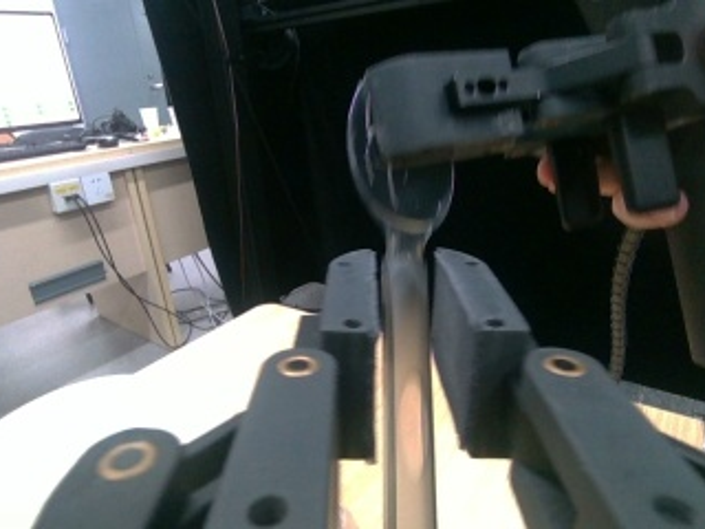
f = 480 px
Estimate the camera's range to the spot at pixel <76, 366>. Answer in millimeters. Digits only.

1674

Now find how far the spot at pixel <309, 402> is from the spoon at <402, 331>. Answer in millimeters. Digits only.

34

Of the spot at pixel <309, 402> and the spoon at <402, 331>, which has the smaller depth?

spot at pixel <309, 402>

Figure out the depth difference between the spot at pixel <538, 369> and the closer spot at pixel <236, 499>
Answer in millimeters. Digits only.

23

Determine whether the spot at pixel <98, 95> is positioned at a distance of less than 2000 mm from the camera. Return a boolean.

false

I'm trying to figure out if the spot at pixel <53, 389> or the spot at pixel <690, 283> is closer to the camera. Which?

spot at pixel <690, 283>

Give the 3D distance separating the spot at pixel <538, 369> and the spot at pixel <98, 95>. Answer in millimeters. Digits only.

4214

